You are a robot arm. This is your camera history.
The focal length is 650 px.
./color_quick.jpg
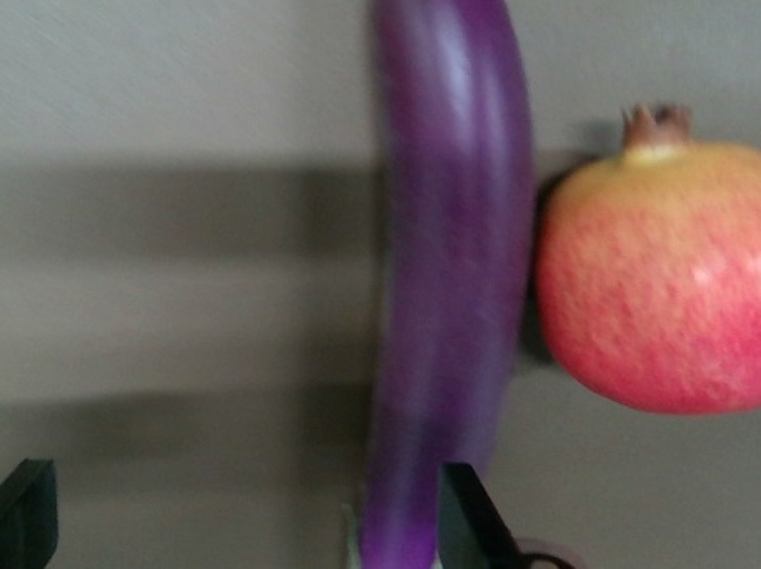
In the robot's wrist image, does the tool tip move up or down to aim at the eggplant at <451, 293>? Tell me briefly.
Looks like up.
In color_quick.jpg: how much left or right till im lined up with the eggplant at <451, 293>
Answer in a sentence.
It comes to 52 mm to the right.
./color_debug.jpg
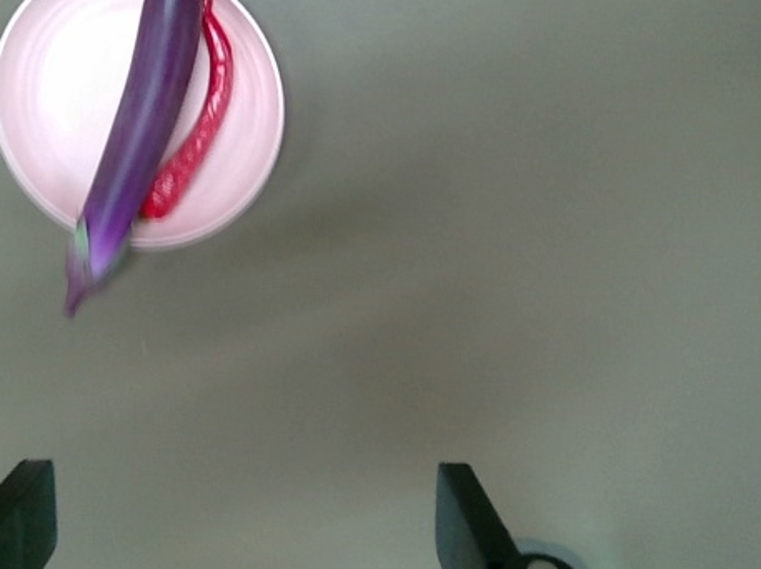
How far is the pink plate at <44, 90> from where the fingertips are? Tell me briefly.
Looks like 362 mm.
